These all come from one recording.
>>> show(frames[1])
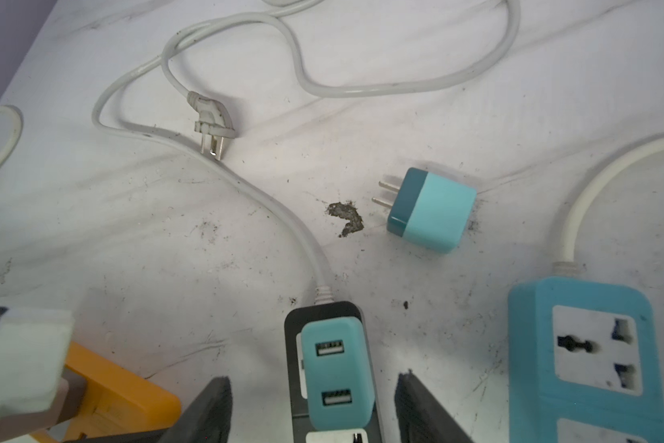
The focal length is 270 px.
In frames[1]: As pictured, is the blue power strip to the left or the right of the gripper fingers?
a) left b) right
b
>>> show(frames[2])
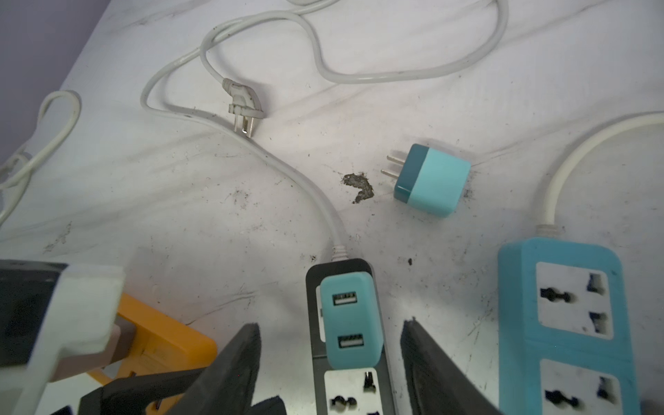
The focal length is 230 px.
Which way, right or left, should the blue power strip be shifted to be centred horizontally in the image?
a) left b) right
a
